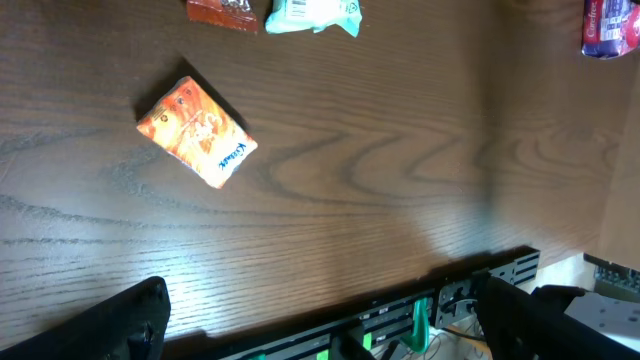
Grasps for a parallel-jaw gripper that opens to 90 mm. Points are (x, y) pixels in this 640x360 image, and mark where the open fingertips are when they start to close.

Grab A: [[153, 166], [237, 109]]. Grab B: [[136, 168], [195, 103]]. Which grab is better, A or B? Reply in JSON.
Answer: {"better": "A", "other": "finger_hits_object"}

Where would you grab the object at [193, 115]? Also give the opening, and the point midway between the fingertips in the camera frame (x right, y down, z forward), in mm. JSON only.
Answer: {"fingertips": [[164, 168], [225, 102]], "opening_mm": 72, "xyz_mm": [-101, -38, 260]}

